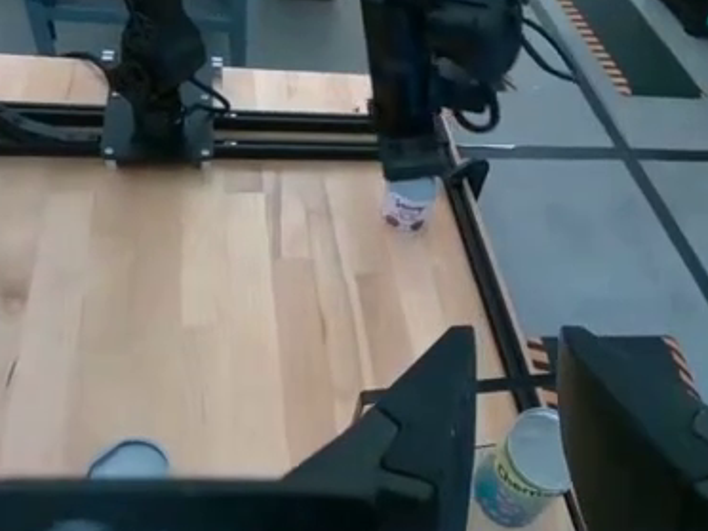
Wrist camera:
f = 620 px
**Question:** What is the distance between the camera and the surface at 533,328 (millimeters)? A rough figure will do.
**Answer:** around 1781 mm

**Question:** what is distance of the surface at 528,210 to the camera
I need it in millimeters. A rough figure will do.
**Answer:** around 2089 mm

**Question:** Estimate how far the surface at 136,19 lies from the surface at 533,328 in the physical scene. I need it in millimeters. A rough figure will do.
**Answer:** around 1411 mm

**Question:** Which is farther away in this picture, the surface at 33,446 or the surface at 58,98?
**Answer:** the surface at 58,98

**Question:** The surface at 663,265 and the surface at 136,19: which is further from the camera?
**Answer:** the surface at 663,265

